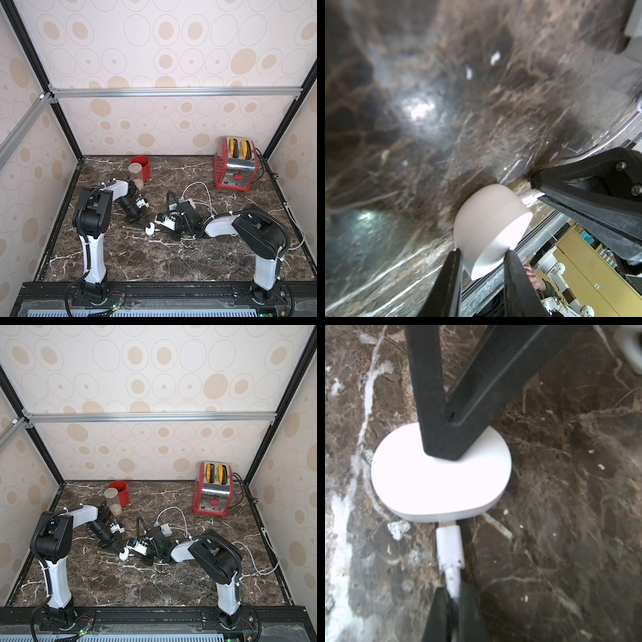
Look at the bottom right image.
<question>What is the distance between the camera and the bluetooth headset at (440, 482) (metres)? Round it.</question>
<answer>0.09 metres.</answer>
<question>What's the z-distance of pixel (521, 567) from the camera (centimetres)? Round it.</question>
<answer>11 centimetres.</answer>
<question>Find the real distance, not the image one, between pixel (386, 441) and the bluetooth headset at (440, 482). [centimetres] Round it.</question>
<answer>3 centimetres.</answer>
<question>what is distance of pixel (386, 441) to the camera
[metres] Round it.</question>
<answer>0.10 metres.</answer>
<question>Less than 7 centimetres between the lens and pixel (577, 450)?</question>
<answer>No.</answer>
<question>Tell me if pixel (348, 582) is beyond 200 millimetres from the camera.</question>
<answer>No.</answer>
